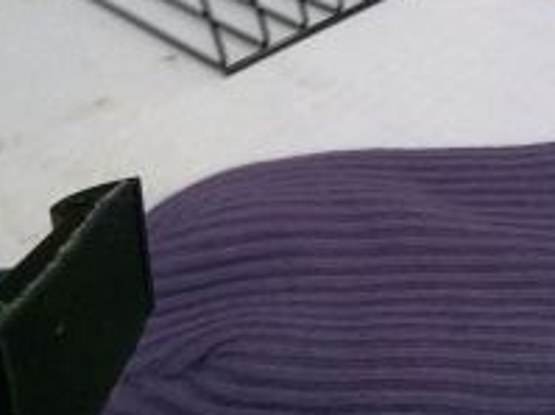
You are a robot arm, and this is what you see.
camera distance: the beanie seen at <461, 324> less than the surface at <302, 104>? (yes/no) yes
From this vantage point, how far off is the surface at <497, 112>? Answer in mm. 293 mm
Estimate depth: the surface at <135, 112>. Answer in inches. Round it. 12 in
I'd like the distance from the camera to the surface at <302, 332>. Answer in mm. 183 mm
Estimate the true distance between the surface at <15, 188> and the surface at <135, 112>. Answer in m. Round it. 0.07 m
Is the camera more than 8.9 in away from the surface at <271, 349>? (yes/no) no
